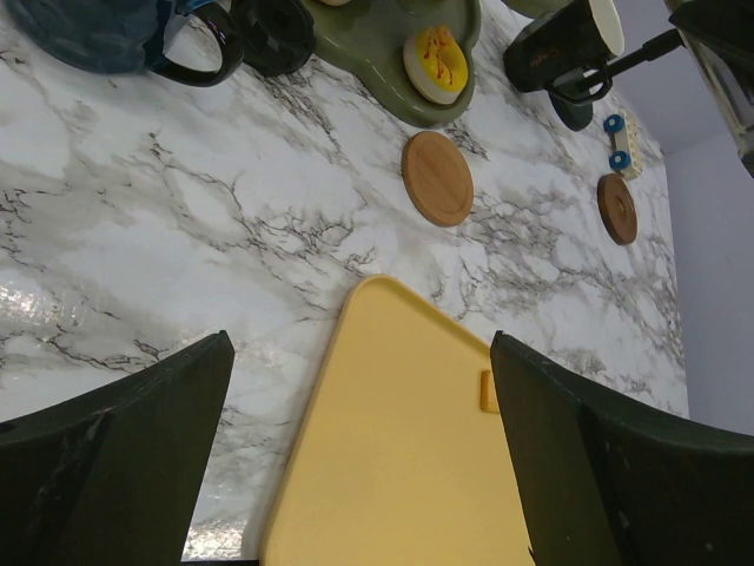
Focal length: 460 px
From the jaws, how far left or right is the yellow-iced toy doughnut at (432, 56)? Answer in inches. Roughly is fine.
Something like 2 in to the right.
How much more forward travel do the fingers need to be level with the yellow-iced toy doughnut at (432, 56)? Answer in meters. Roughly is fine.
That'd be 0.34 m.
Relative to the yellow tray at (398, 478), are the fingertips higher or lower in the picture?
The fingertips are higher in the picture.
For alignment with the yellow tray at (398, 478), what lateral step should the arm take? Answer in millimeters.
My estimate is 20 mm to the right.
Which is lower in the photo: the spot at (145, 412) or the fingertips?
In the photo, the spot at (145, 412) appears lower than the fingertips.
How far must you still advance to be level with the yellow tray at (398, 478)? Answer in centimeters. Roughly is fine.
3 cm along the approach axis.
